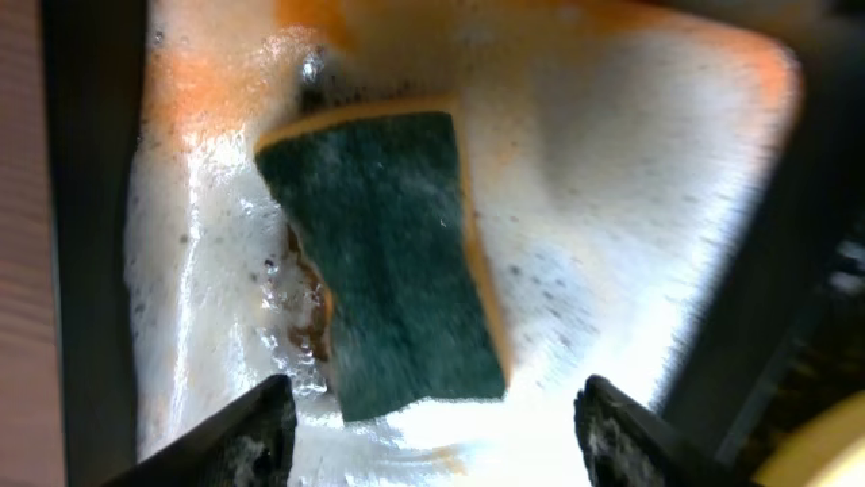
**Question:** Let me know the depth of the green sponge.
**Answer:** 116 millimetres.

**Question:** Is the green sponge to the gripper's left or to its right?
**Answer:** Left.

**Question:** Identify whether the end effector should move up or down in the wrist image to point at the green sponge.
**Answer:** Up.

